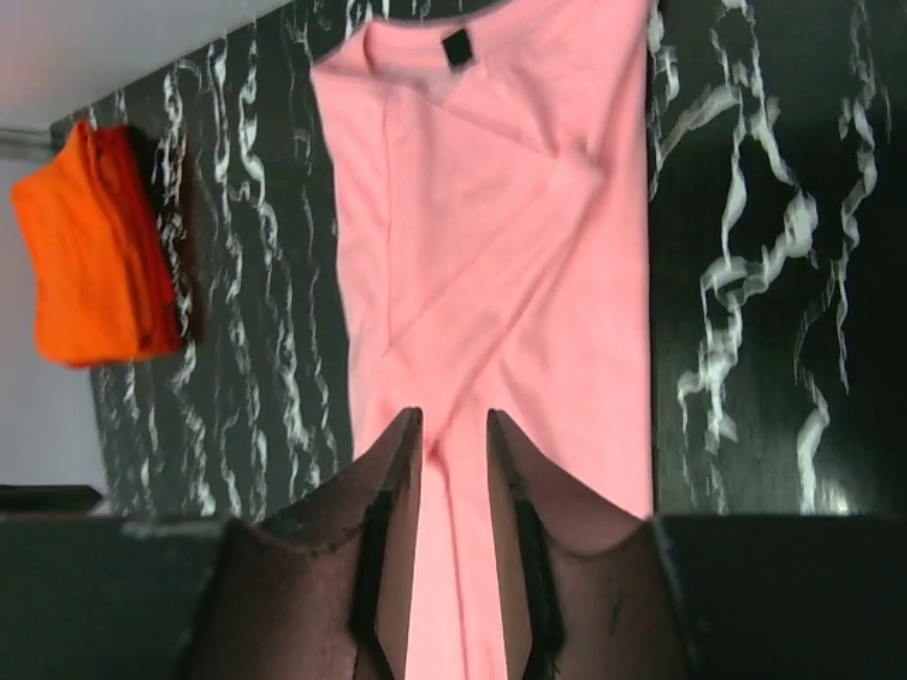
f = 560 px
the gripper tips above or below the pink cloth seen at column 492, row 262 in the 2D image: below
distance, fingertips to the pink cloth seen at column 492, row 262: 17.9 cm
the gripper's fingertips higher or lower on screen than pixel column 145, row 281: lower
